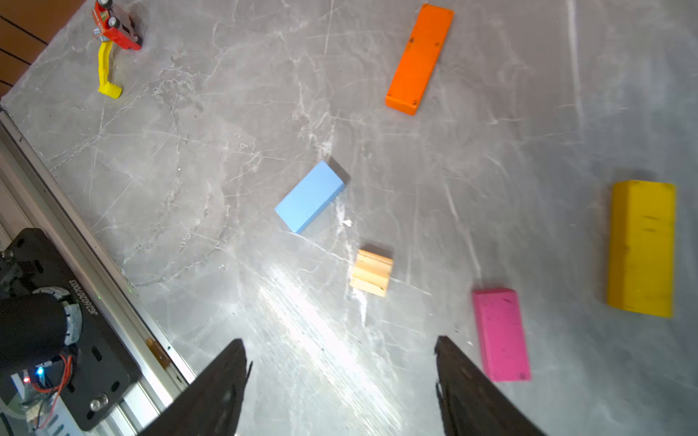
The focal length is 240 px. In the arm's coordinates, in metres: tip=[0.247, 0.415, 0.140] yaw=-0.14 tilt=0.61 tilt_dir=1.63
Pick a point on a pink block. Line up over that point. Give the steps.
Pink block: at (498, 314)
Spot straight below the gripper: (362, 294)
Offset right in the image ≈ 0.104 m
Offset up in the image ≈ -0.009 m
Image right, in the arm's axes = (cos(yaw), sin(yaw)) = (cos(-0.14), sin(-0.14)) = (0.990, -0.140)
Image up, in the arm's axes = (-sin(yaw), cos(yaw)) = (0.140, 0.990)
Move = offset right × image right + offset up × image up = 0.104 × (0.990, -0.140) + (-0.009) × (0.140, 0.990) = (0.102, -0.023) m
New position = tip + move = (0.247, 0.415) + (0.102, -0.023) = (0.349, 0.392) m
Length of the move = √(0.102² + (-0.023)²) = 0.105 m
Lined up already (within 0.02 m)? 0.105 ≥ 0.02, so no
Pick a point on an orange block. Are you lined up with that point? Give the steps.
Orange block: at (432, 24)
Spot straight below the gripper: (362, 294)
Offset right in the image ≈ 0.064 m
Offset up in the image ≈ 0.218 m
Image right, in the arm's axes = (cos(yaw), sin(yaw)) = (cos(-0.14), sin(-0.14)) = (0.990, -0.140)
Image up, in the arm's axes = (-sin(yaw), cos(yaw)) = (0.140, 0.990)
Move = offset right × image right + offset up × image up = 0.064 × (0.990, -0.140) + 0.218 × (0.140, 0.990) = (0.094, 0.207) m
New position = tip + move = (0.247, 0.415) + (0.094, 0.207) = (0.341, 0.622) m
Length of the move = √(0.094² + 0.207²) = 0.227 m
Lined up (within 0.02 m)? 0.227 ≥ 0.02, so no
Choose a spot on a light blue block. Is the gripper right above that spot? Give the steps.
Light blue block: at (321, 185)
Spot straight below the gripper: (362, 294)
Offset right in the image ≈ -0.035 m
Offset up in the image ≈ 0.088 m
Image right, in the arm's axes = (cos(yaw), sin(yaw)) = (cos(-0.14), sin(-0.14)) = (0.990, -0.140)
Image up, in the arm's axes = (-sin(yaw), cos(yaw)) = (0.140, 0.990)
Move = offset right × image right + offset up × image up = -0.035 × (0.990, -0.140) + 0.088 × (0.140, 0.990) = (-0.022, 0.092) m
New position = tip + move = (0.247, 0.415) + (-0.022, 0.092) = (0.225, 0.507) m
Length of the move = √((-0.022)² + 0.092²) = 0.095 m
Lined up (within 0.02 m)? 0.095 ≥ 0.02, so no
